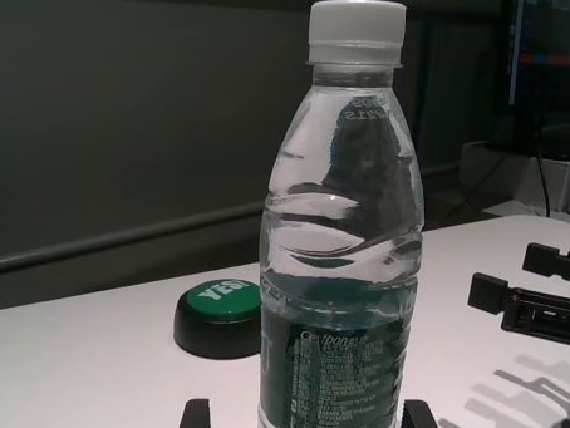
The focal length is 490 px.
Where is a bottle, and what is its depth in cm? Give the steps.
Location: (338, 294)
Opposite edges: (259, 253), (420, 257)
Size in the image = √((420 − 259)² + (257 − 253)²) = 161 px
True size ≈ 6.2 cm
Distance from the camera = focal length × true size ÷ size in the image = 490 × 6.2 ÷ 161 = 18.9 cm
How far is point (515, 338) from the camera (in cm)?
42.1
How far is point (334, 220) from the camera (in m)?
0.171
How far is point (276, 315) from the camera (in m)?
0.193
